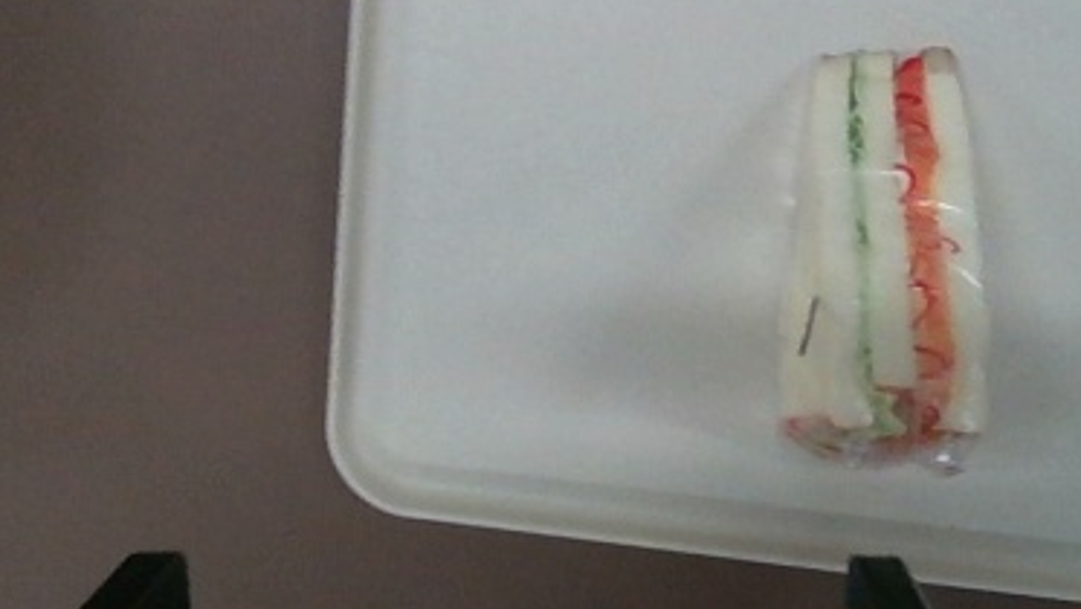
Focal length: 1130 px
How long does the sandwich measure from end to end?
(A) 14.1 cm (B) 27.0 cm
(A) 14.1 cm
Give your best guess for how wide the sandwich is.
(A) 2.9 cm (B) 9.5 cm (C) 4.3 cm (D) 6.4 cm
(D) 6.4 cm
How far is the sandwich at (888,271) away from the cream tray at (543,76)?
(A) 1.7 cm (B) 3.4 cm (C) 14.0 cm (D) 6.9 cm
(C) 14.0 cm
